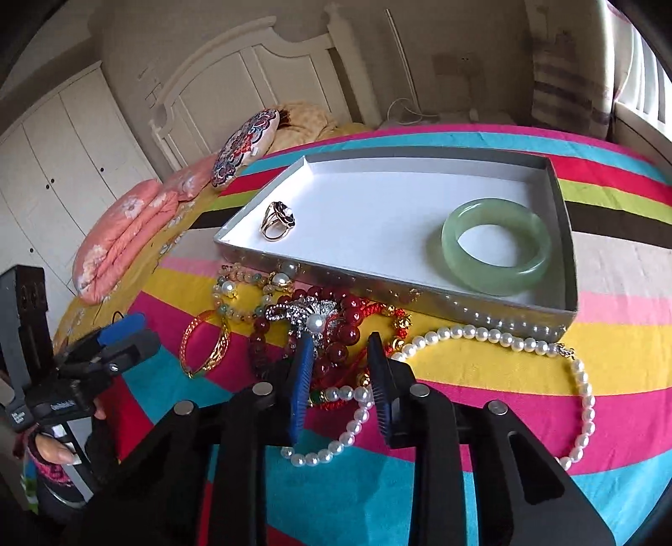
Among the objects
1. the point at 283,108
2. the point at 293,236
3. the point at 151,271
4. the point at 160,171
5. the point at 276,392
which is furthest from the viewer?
the point at 160,171

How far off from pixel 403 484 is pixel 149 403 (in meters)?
0.214

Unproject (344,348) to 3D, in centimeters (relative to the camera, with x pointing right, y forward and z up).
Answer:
(0.4, 14.0, -3.9)

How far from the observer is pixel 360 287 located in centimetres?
15.7

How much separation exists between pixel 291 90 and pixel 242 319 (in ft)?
3.705

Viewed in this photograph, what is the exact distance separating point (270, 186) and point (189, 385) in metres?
0.227

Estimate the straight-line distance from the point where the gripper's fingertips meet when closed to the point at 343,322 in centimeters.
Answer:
2.5

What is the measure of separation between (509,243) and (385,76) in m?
0.985

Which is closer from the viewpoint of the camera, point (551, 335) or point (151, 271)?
point (551, 335)

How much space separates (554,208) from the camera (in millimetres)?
141

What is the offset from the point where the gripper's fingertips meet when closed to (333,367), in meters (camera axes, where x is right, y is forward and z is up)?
(-0.004, 0.009, -0.013)

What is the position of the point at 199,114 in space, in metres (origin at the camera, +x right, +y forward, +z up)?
(-0.803, 1.129, 0.952)

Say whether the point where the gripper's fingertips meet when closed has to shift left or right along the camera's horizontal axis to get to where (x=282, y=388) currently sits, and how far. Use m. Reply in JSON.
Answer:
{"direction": "left", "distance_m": 0.019}

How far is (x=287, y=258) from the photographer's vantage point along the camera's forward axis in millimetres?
177

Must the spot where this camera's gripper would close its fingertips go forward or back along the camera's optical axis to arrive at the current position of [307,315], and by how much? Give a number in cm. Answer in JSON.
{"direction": "forward", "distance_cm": 2.9}

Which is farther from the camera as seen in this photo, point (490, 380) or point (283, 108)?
point (283, 108)

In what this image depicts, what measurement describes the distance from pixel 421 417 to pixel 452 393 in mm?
60

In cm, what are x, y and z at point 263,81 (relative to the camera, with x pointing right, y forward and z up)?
(-34.2, 90.0, 90.2)

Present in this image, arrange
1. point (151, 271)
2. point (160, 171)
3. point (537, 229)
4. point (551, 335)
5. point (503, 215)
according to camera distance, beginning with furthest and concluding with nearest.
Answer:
1. point (160, 171)
2. point (151, 271)
3. point (503, 215)
4. point (537, 229)
5. point (551, 335)

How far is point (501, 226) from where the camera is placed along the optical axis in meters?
0.164

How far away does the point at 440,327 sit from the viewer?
13.8cm

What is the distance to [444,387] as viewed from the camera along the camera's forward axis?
0.116 meters

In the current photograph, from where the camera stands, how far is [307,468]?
0.355 feet

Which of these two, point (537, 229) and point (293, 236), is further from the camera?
point (293, 236)

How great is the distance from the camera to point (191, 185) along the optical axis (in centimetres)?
110.1

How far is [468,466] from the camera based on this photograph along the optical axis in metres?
0.085

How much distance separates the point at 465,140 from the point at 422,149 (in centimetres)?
11.3
